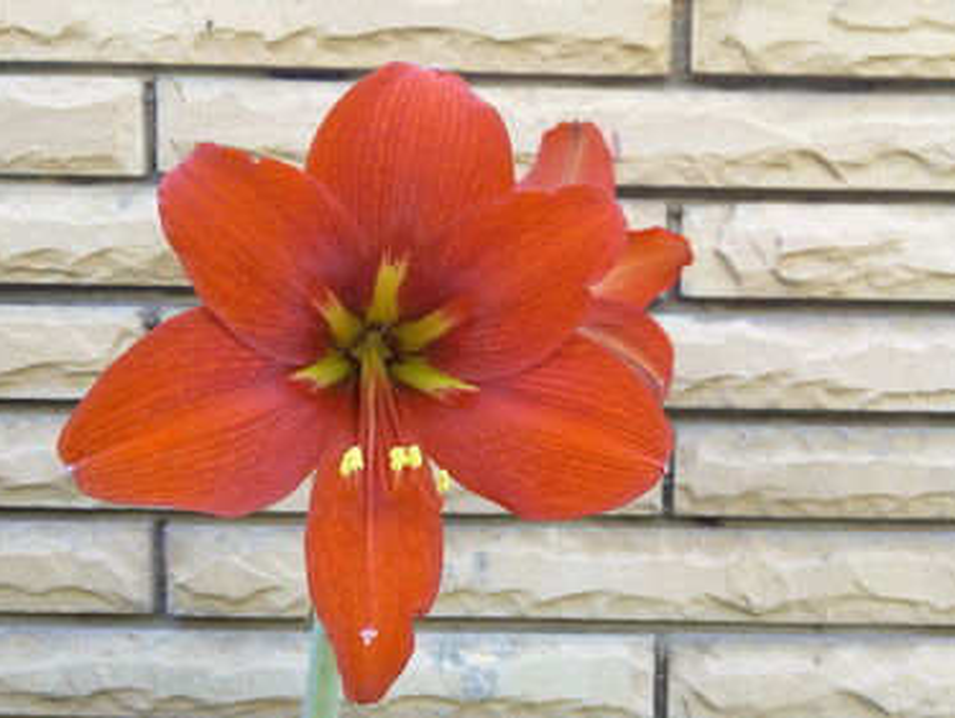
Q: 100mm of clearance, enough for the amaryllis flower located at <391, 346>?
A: no
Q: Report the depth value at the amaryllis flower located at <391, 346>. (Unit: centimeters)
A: about 51.0cm
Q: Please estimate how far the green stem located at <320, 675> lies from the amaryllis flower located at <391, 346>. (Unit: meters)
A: about 0.098m
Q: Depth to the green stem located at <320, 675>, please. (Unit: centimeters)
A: about 48.0cm
